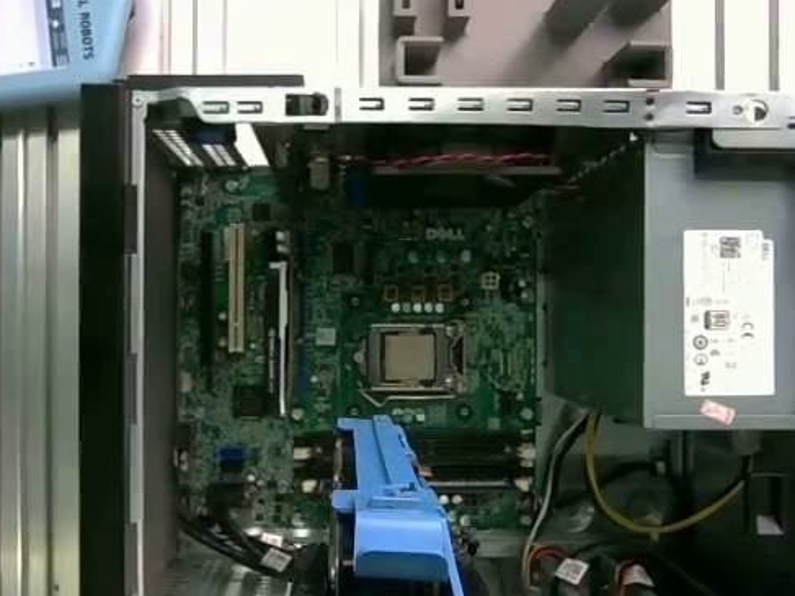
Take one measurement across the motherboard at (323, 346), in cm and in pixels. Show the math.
Real size ≈ 24.3 cm
Edges: (180, 346), (537, 346)
Size in pixels = 537 - 180 = 357 px
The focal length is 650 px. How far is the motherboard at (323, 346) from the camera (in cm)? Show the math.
Distance = focal length × real size / size in pixels = 650 × 24.3 / 357 = 44.2 cm
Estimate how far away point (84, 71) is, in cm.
41.6
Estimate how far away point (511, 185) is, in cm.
33.1
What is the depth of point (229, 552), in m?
0.383
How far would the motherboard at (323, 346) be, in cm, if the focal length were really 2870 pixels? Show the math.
Distance = focal length × real size / size in pixels = 2870 × 24.3 / 357 = 195.4 cm
